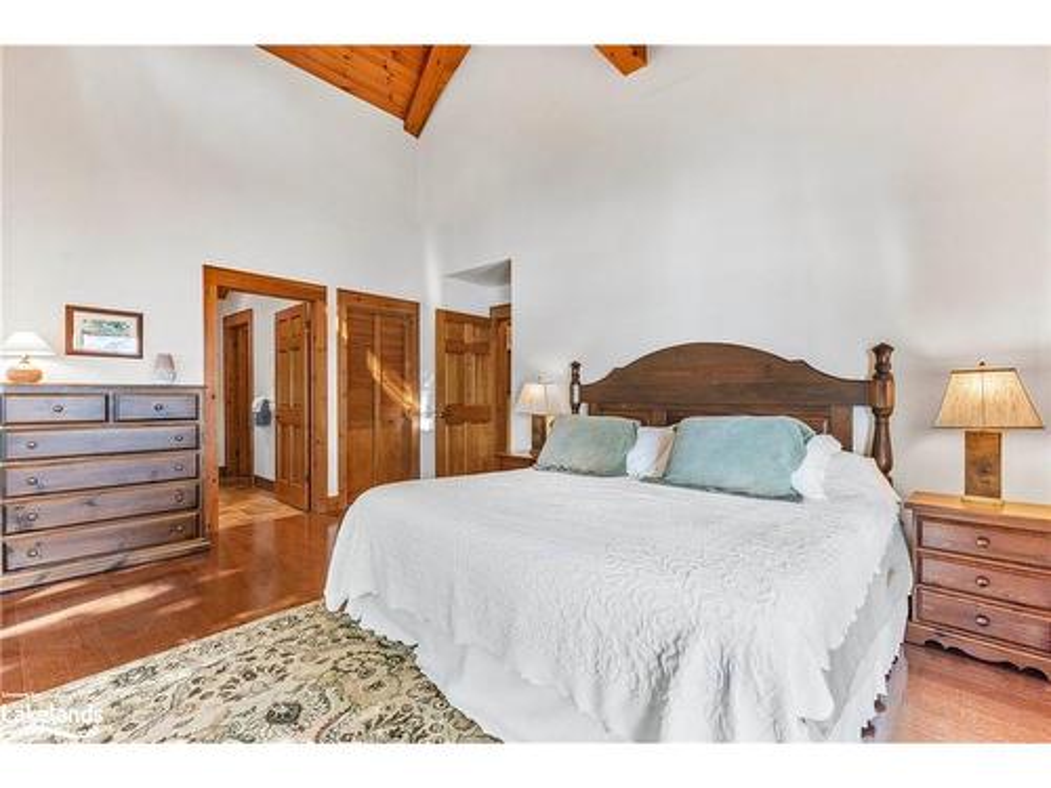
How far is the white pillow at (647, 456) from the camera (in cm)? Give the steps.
Edges: (650, 426), (650, 479)
Physical size ≈ 28.6 cm
Size in pixels = 479 − 426 = 53 px
Focal length ≈ 510 px
Distance = focal length × physical size / size in pixels = 510 × 28.6 / 53 = 275.2 cm
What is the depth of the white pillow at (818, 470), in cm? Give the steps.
Edges: (827, 434), (804, 498)
Physical size ≈ 29.4 cm
Size in pixels = √((827 − 804)² + (498 − 434)²) = 68 px
Distance = focal length × physical size / size in pixels = 510 × 29.4 / 68 = 220.5 cm
